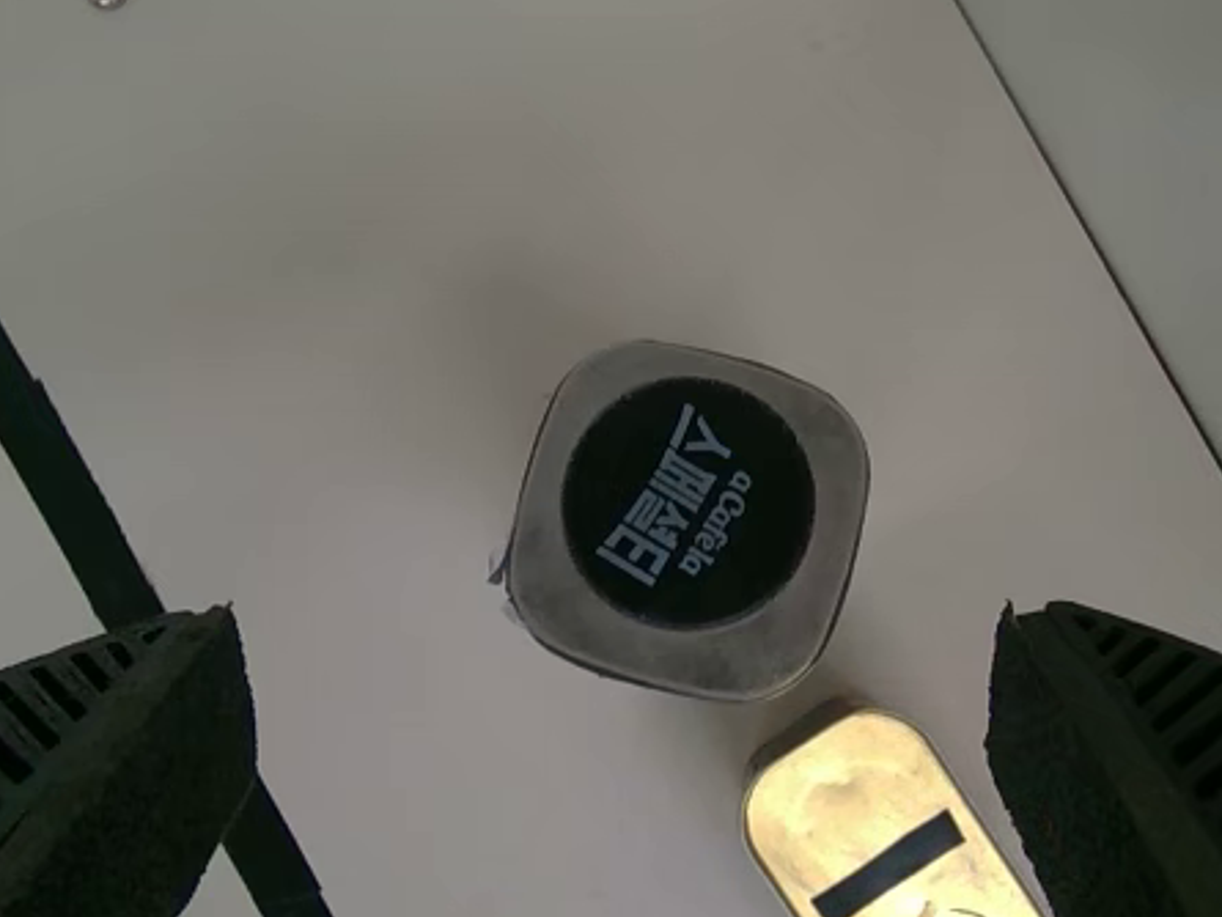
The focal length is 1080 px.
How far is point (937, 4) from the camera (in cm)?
32.8
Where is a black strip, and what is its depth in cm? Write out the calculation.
Location: (937, 836)
Endpoints: (822, 913), (957, 823)
Span in the image = √((957 − 822)² + (913 − 823)²) = 162 px
Physical span ≈ 4.2 cm
Depth = focal length × physical span ÷ span in the image = 1080 × 4.2 ÷ 162 = 28.0 cm
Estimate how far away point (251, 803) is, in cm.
32.6
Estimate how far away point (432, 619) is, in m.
0.33
